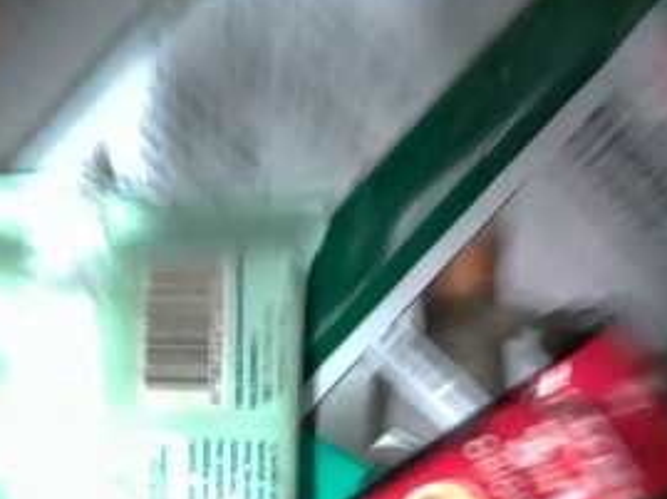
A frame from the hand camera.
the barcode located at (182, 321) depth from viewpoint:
16 centimetres
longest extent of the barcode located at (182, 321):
3 centimetres
